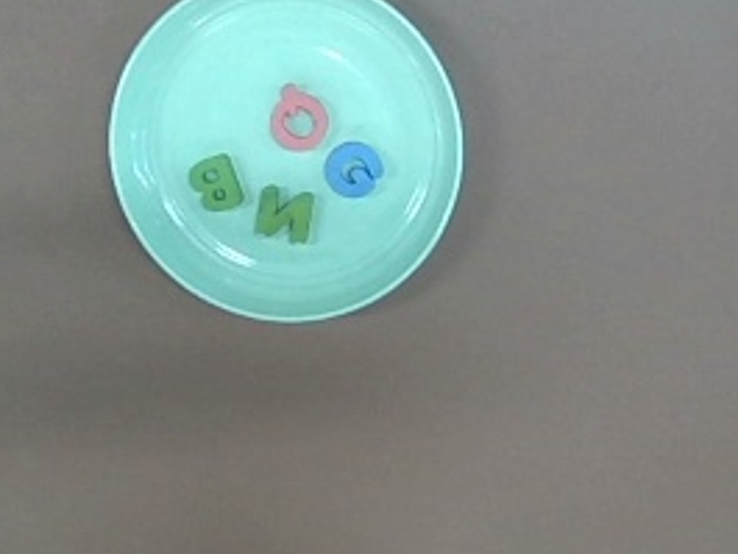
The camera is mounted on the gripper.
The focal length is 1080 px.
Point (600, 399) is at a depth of 65.4 cm.
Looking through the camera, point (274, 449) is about 67.6 cm away.
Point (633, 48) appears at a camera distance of 60.4 cm.
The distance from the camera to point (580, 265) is 63.5 cm.
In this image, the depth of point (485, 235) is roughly 63.5 cm.
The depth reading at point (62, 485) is 69.1 cm.
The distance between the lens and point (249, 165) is 63.2 cm.
